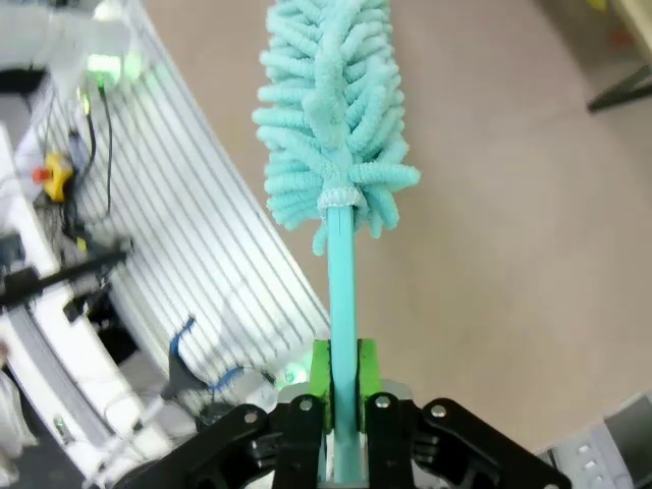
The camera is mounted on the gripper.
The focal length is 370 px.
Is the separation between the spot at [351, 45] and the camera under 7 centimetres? no
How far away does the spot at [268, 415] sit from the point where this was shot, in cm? Maybe 10.2 centimetres.
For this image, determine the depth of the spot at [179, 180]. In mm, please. Estimated at 619 millimetres.
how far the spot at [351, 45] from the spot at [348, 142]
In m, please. approx 0.040 metres
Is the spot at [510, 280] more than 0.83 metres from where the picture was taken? no
